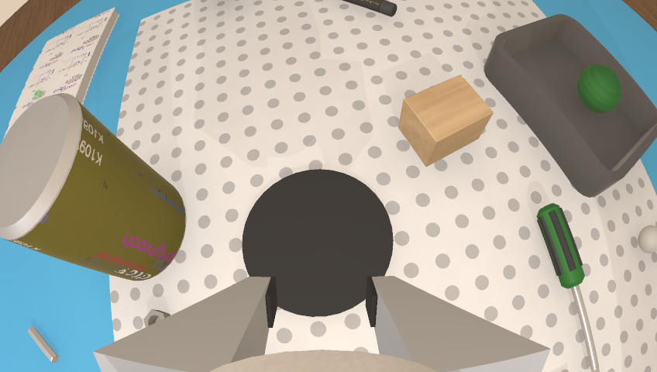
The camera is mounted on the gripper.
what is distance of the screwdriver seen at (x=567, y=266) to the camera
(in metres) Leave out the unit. 0.153
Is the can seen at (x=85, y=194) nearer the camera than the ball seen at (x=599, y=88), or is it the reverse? can
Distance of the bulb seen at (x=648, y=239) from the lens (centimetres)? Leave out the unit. 15.0
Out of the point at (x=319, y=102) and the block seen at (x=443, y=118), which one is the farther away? point at (x=319, y=102)
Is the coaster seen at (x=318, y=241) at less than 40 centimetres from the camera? Yes
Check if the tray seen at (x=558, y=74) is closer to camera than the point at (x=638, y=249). No
